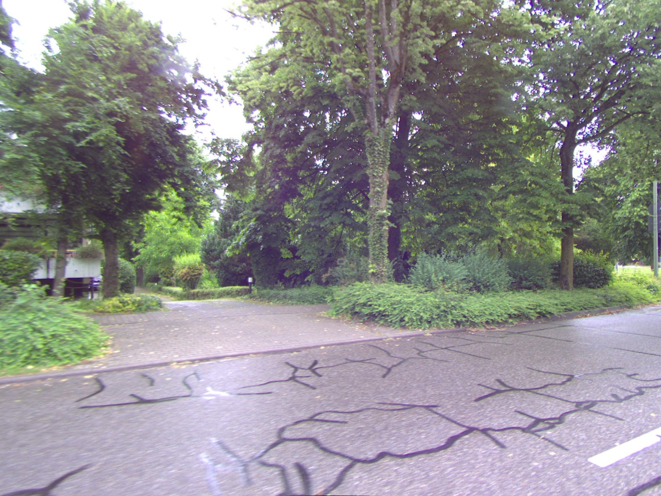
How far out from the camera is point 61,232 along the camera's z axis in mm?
10392

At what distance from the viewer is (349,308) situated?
10.4 m

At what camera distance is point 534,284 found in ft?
41.7

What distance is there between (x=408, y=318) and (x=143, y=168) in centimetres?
884

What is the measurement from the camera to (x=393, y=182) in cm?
1346

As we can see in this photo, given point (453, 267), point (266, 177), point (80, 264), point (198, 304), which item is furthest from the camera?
point (80, 264)

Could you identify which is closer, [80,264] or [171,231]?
[80,264]

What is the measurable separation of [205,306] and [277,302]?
2167mm

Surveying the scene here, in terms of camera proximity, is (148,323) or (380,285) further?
(380,285)

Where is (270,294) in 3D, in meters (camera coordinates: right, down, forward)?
(-2.23, 1.66, 15.10)

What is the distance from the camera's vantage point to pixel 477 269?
1144 cm

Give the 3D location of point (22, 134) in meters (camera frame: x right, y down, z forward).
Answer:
(-6.12, -2.17, 8.15)

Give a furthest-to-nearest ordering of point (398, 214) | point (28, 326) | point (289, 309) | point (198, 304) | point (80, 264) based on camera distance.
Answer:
point (80, 264), point (398, 214), point (198, 304), point (289, 309), point (28, 326)

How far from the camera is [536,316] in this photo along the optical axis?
10663 mm

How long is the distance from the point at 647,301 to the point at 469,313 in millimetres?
10155

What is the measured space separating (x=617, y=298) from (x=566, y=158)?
16.6 feet

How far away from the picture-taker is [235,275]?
2407 cm

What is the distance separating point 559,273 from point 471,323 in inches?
286

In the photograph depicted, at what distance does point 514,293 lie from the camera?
36.6ft

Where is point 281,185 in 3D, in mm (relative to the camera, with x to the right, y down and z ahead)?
(-2017, -2448, 16608)

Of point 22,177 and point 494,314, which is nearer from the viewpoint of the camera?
point 22,177

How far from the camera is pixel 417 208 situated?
13.1m

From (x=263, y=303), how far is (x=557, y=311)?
8350 mm
